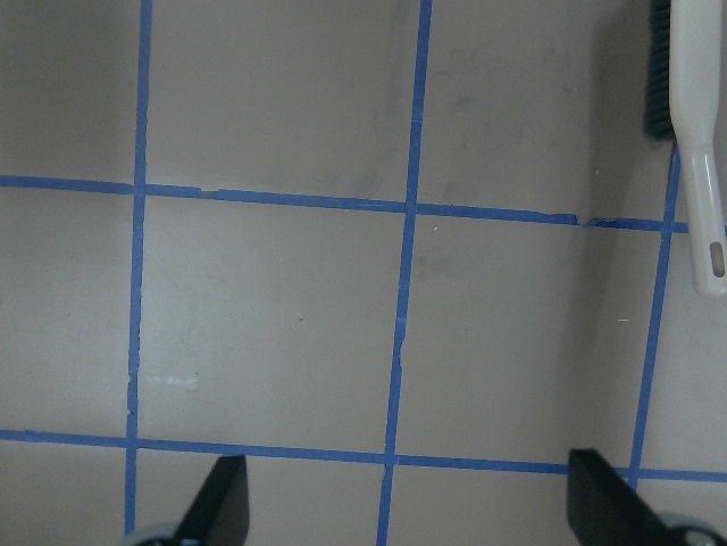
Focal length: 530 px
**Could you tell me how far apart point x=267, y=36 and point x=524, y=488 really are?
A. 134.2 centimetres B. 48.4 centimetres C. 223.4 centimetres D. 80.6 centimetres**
B

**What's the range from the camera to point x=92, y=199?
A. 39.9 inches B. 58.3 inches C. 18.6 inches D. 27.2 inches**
C

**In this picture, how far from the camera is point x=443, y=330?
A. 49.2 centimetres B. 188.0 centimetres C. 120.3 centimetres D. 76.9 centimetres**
A

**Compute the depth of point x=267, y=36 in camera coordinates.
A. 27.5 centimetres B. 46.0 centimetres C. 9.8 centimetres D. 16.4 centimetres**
B

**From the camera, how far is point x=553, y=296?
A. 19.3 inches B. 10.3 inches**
A

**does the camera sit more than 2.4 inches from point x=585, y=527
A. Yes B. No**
A

